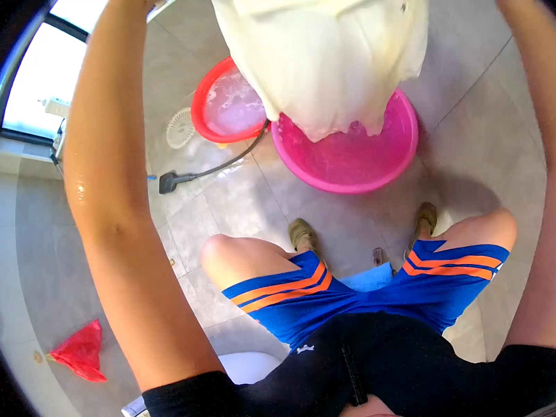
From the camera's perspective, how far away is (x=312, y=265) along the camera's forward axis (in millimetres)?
519

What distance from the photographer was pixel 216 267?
43.1 centimetres

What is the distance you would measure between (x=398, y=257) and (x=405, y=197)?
23.5 centimetres

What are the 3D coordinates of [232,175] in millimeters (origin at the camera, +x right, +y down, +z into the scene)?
(-207, -146, 939)

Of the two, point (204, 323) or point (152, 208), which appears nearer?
point (204, 323)

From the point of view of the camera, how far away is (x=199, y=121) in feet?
2.759

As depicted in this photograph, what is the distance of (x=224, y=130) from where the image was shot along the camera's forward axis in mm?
840

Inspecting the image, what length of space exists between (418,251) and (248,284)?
415 millimetres

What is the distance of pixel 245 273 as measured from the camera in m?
0.425

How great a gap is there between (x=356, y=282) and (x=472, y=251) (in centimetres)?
33.7

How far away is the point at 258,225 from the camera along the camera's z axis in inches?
35.45

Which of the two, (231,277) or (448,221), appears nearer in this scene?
(231,277)

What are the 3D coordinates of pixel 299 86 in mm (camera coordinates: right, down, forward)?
(37, -236, 360)

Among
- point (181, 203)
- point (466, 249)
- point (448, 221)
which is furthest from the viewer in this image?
point (181, 203)

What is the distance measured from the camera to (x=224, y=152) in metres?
1.001

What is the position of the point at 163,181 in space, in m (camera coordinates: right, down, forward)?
(-0.630, -0.148, 1.036)

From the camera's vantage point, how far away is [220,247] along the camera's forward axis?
1.397ft

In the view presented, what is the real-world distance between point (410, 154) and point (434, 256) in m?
0.324

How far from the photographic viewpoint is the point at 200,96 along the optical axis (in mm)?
853

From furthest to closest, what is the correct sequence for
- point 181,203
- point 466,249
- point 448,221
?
point 181,203 → point 448,221 → point 466,249

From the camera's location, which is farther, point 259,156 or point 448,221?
point 259,156

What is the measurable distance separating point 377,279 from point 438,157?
0.466m

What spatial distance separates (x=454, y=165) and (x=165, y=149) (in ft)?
4.538
